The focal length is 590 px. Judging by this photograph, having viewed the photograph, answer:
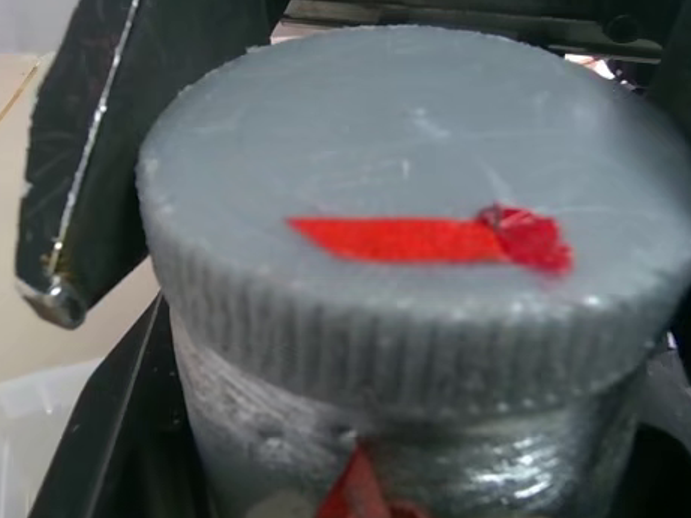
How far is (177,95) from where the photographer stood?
59mm

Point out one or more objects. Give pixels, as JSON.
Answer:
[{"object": "jar", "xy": [421, 494]}]

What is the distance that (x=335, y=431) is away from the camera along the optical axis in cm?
5.4

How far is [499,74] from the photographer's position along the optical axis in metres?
0.065

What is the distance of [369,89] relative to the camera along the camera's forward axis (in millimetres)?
60

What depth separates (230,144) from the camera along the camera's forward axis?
55mm

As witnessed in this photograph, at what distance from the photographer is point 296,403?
5.4 centimetres

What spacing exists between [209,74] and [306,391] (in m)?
0.034

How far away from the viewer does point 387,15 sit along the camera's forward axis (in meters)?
0.096

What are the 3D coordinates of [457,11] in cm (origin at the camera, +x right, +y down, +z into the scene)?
(1.8, -3.9, 9.2)

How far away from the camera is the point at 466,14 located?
0.303ft

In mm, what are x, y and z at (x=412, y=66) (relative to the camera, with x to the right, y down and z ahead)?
(7, -21, 65)

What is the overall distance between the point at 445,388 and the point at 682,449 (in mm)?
27

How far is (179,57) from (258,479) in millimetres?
43
